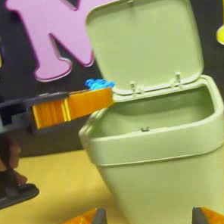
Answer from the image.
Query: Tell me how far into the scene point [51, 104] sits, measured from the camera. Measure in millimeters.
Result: Roughly 200 millimeters
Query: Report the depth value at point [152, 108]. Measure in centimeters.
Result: Roughly 49.1 centimeters
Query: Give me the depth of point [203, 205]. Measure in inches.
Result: Roughly 12.3 inches
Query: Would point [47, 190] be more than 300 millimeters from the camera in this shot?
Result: Yes
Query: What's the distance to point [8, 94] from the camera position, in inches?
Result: Roughly 28.5 inches
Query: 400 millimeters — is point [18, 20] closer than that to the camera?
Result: No
